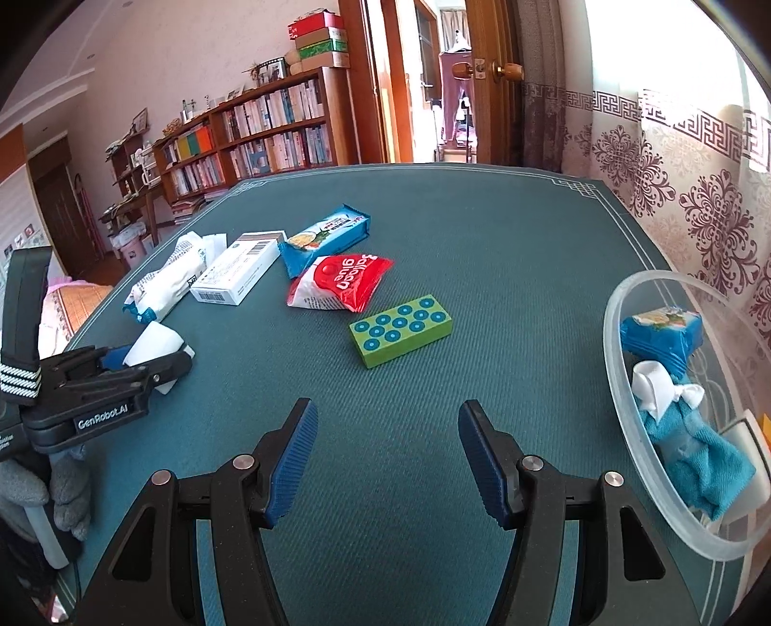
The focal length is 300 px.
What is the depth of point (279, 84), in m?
1.036
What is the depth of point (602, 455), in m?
0.117
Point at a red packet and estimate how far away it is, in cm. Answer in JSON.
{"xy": [340, 284], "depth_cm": 20.2}
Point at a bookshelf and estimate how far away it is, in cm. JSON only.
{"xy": [251, 135], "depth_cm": 128.6}
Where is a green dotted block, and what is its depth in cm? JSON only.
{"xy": [401, 329], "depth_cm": 18.2}
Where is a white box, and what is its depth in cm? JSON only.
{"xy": [236, 275], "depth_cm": 24.7}
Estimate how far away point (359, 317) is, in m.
0.215
